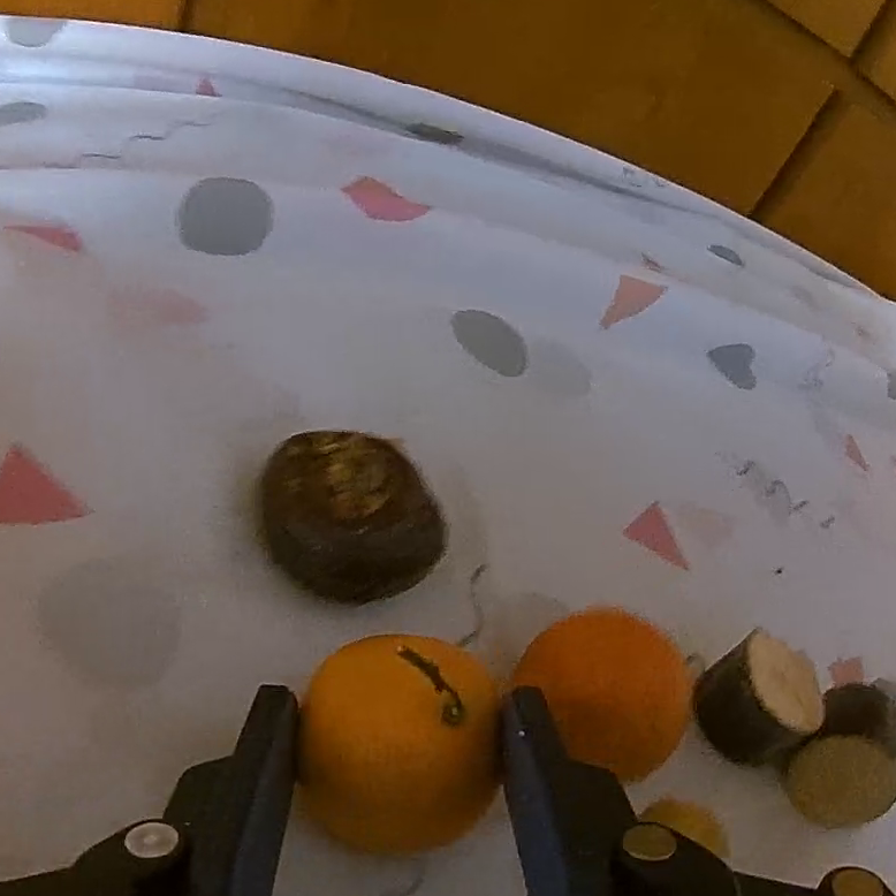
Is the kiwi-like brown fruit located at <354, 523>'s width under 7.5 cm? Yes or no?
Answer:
Yes
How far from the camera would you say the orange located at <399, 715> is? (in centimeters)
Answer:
About 11.0 cm
